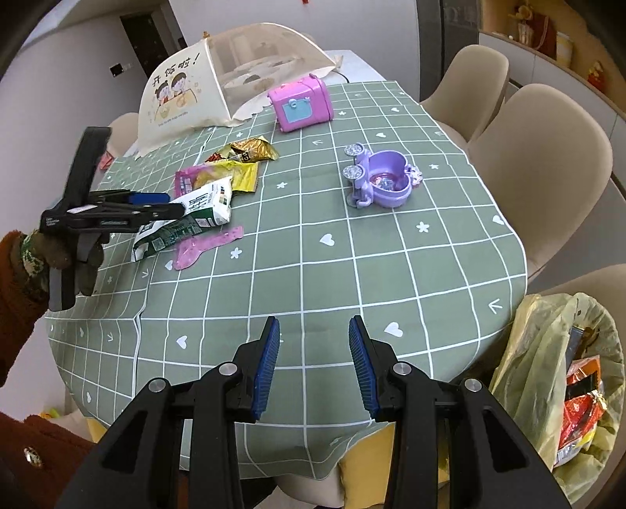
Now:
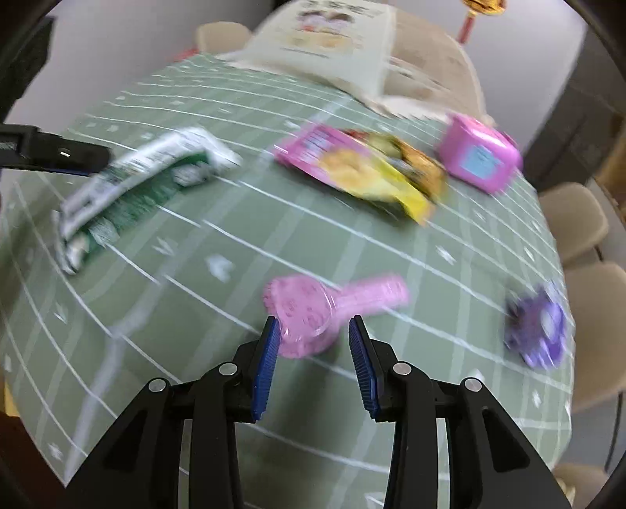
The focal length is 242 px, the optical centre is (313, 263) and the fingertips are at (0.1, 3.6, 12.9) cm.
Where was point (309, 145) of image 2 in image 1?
[184, 187]
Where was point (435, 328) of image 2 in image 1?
[279, 227]
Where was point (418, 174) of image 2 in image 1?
[248, 154]
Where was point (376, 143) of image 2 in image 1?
[224, 154]
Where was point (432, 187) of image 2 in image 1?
[262, 154]
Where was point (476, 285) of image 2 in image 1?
[312, 186]
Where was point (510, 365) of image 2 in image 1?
[365, 216]
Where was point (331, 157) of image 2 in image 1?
[195, 185]
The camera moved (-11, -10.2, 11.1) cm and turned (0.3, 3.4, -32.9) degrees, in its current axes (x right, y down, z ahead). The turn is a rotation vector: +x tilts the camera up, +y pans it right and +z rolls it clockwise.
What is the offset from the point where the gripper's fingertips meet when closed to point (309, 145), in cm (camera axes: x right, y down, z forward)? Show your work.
Match in image 1: (184, 187)
Lens distortion: too large to triangulate
Estimated depth: about 19.7 cm
Right of the camera: about -0.4 cm
Down from the camera: about -10.4 cm
From the fingertips = (right, down, depth) - fingertips = (-0.4, -10.4, 19.7) - (0.1, 3.6, 12.9) = (-0.5, -14.0, 6.8) cm
Between the fingers? no
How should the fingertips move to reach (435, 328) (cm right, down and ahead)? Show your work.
Match in image 1: (279, 227)
Lens distortion: too large to triangulate
Estimated depth: about 15.0 cm
Right of the camera: about 8.5 cm
Down from the camera: about 4.6 cm
From the fingertips = (right, down, depth) - fingertips = (8.5, 4.6, 15.0) - (0.1, 3.6, 12.9) = (8.4, 1.0, 2.1) cm
Between the fingers? no
